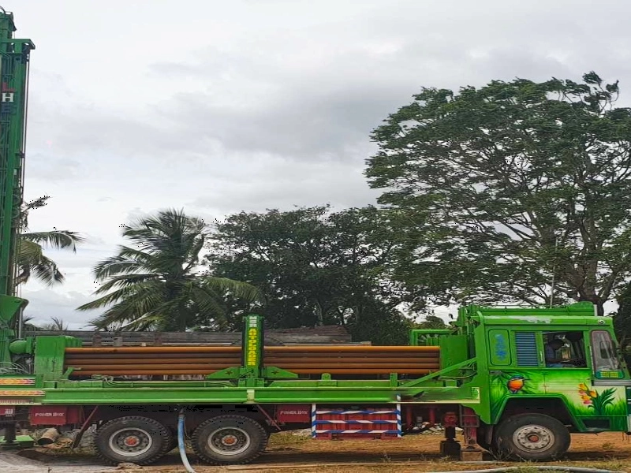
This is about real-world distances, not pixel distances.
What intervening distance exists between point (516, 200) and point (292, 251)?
37.3ft

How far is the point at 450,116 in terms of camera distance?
30070 mm

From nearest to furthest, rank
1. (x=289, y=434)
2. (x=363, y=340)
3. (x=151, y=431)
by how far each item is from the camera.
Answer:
(x=151, y=431) < (x=289, y=434) < (x=363, y=340)

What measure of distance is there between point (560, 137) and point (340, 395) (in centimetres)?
1763

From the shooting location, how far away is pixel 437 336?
14.8m

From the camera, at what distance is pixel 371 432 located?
44.3ft

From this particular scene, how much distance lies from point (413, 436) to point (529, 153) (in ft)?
43.8

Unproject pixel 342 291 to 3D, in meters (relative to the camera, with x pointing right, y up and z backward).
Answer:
(1.05, -2.10, -37.74)

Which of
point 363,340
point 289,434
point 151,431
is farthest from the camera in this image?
point 363,340

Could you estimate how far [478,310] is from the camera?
14037mm

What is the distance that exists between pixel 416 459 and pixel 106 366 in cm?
458

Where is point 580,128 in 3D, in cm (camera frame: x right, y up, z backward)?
(779, 317, -2885)

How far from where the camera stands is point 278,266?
37.7 metres

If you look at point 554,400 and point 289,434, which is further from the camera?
point 289,434

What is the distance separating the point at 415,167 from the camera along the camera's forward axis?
1215 inches

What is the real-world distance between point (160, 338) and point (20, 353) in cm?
592

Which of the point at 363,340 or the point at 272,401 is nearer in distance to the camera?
the point at 272,401

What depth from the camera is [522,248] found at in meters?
28.6

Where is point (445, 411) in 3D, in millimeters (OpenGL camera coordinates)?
(1824, -2450, -13806)

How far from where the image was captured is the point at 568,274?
2811 centimetres

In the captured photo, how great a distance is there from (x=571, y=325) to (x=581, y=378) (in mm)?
746

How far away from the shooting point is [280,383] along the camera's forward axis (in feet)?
44.7

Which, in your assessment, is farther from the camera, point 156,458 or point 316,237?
point 316,237
